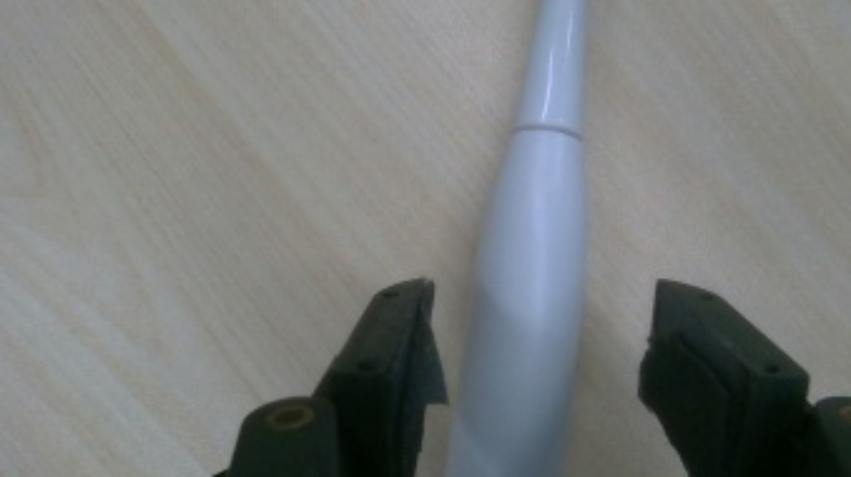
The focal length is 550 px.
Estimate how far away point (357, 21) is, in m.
0.135
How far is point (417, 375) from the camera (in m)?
0.085
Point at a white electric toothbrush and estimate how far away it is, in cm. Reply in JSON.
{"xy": [525, 335], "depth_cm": 11.5}
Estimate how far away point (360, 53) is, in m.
0.135
